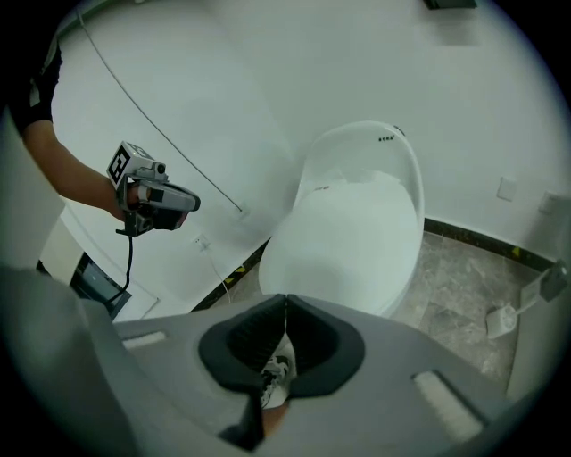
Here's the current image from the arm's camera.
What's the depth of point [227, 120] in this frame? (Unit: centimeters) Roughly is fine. 69
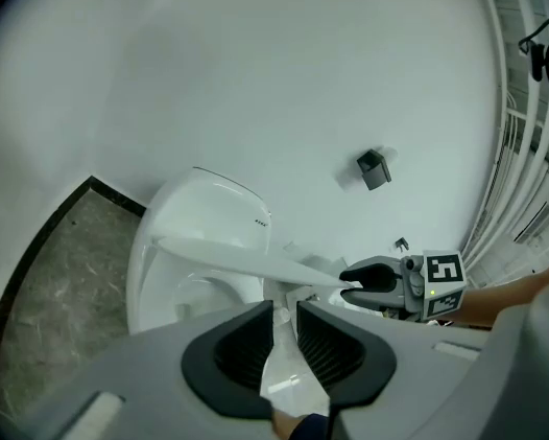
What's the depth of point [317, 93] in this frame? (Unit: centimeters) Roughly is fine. 52
